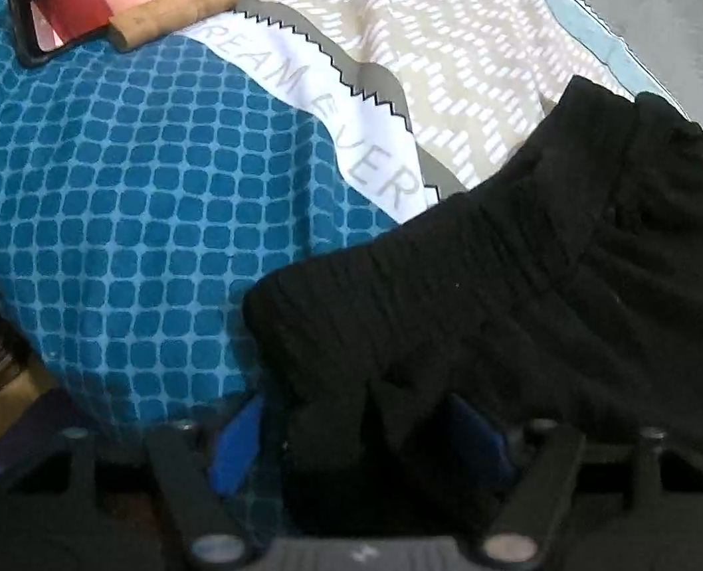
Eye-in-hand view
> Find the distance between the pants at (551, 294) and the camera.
18.9 centimeters
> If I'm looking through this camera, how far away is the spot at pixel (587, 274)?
19.4 centimeters
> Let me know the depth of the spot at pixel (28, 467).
7.5 centimeters
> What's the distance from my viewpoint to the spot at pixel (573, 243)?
19.6 centimeters
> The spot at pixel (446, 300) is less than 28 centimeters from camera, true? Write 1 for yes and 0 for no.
1
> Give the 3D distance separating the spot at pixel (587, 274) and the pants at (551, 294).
2.2 centimeters
